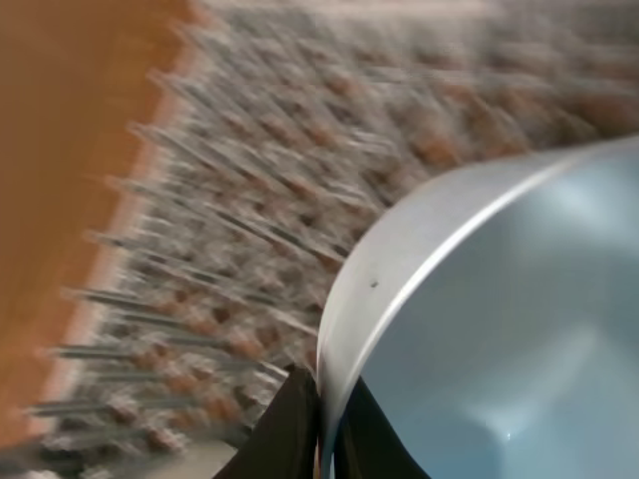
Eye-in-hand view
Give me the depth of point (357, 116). 15.2 in.
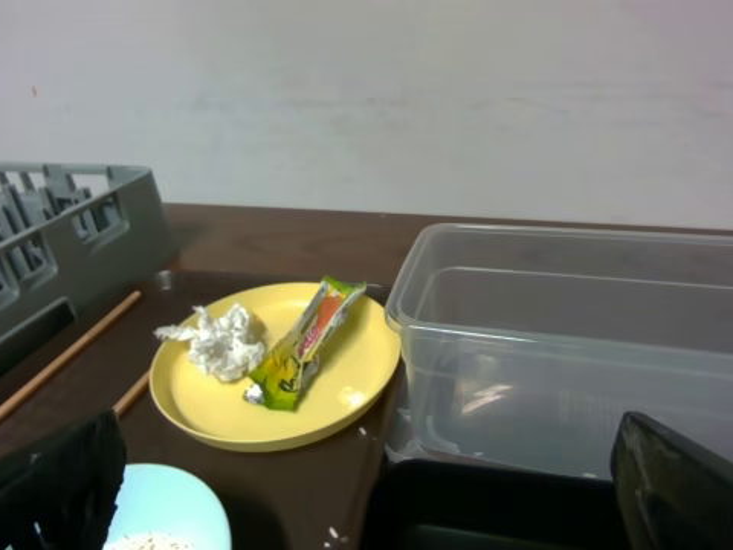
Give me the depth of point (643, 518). 3.4 in.
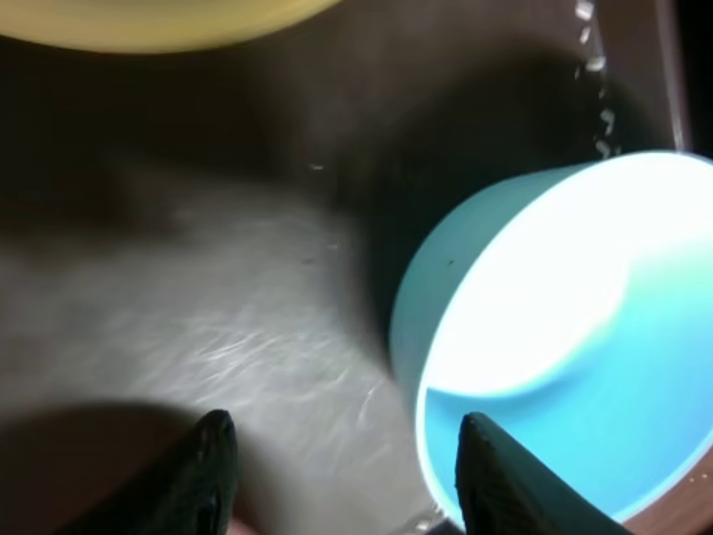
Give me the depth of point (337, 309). 6.0 in.
